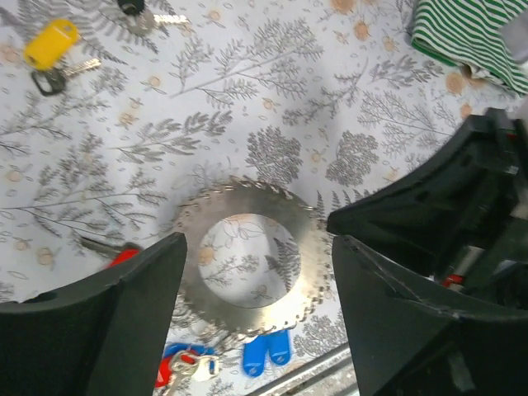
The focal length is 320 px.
**Let me know the length of the yellow key. Roughly is fine.**
2 inches

